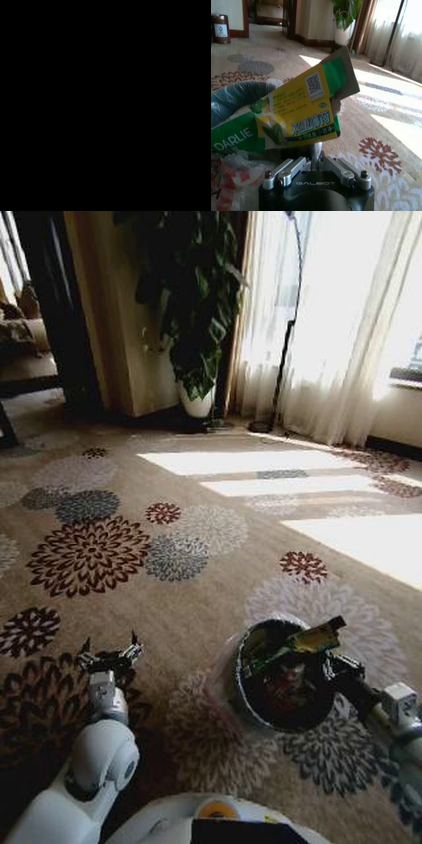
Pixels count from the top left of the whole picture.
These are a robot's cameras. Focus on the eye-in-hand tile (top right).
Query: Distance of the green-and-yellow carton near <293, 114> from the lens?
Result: roughly 152 mm
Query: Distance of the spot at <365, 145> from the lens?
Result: roughly 821 mm
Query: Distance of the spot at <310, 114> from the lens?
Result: roughly 149 mm
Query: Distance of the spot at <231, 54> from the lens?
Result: roughly 1609 mm
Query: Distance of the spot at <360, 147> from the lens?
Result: roughly 801 mm
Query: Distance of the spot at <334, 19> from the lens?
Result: roughly 2303 mm
